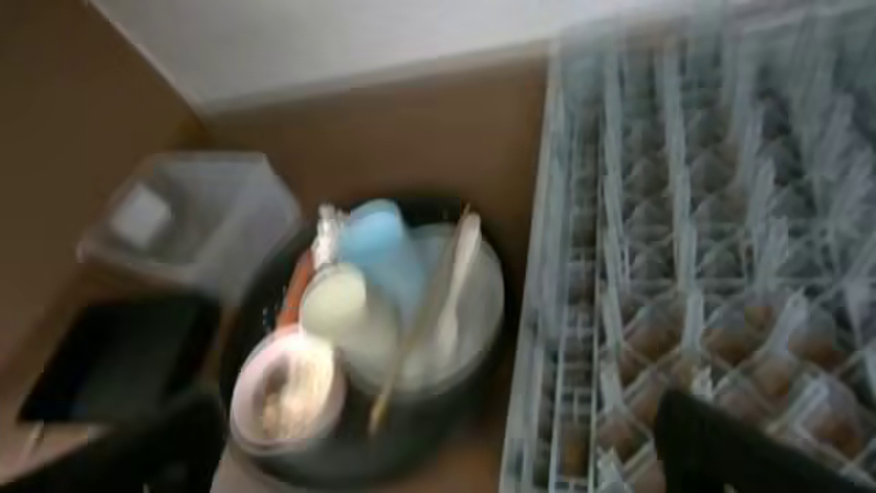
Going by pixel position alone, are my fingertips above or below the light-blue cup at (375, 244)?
Below.

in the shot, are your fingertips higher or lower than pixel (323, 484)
Higher.

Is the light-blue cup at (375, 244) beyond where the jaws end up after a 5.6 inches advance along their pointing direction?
Yep.

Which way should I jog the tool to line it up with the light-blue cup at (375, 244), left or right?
Left.

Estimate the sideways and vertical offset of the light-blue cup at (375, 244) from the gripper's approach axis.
Left: 2.4 inches, down: 4.6 inches.

